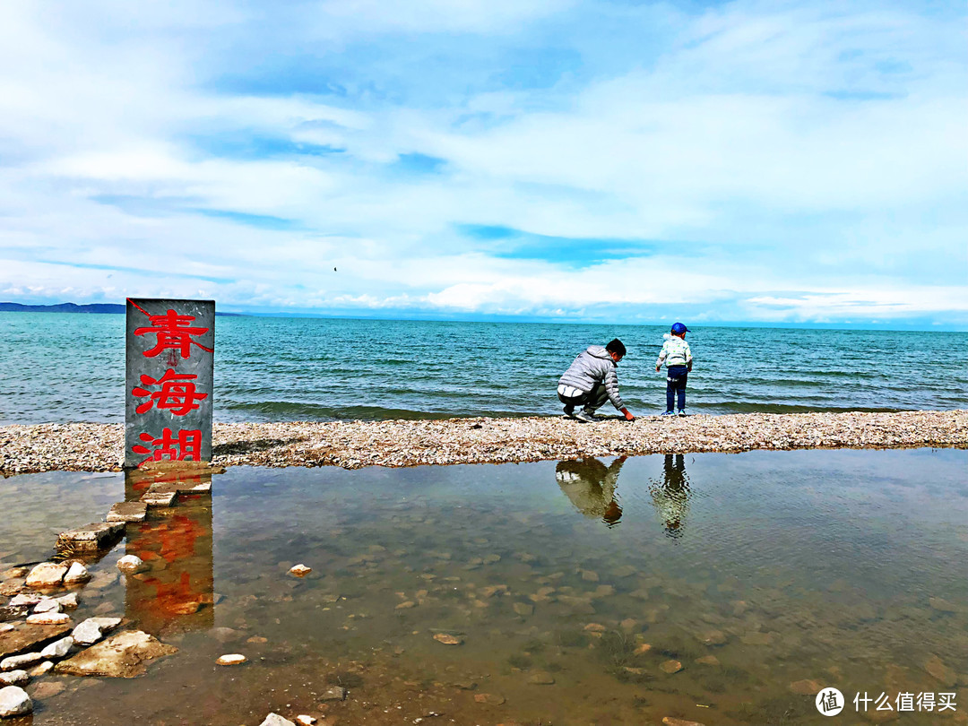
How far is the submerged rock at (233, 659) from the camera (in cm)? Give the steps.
Opposite edges: (215, 661), (247, 658)
Physical size ~ 24.7 cm
Apparent size = sqrt((247 - 215)**2 + (661 - 658)**2) = 32 px
Focal length ~ 590 px
Distance = focal length * physical size / apparent size = 590 * 24.7 / 32 = 455.4 cm
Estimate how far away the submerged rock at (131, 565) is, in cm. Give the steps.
Opposite edges: (116, 564), (143, 564)
Physical size ~ 28.5 cm
Apparent size = 143 - 116 = 27 px
Distance = focal length * physical size / apparent size = 590 * 28.5 / 27 = 622.8 cm
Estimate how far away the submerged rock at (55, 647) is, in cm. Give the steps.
Opposite edges: (41, 655), (73, 640)
Physical size ~ 27.6 cm
Apparent size = sqrt((73 - 41)**2 + (655 - 640)**2) = 35 px
Distance = focal length * physical size / apparent size = 590 * 27.6 / 35 = 465.3 cm
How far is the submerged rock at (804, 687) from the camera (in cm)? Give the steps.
Opposite edges: (789, 685), (823, 687)
Physical size ~ 25.2 cm
Apparent size = sqrt((823 - 789)**2 + (687 - 685)**2) = 34 px
Distance = focal length * physical size / apparent size = 590 * 25.2 / 34 = 437.3 cm
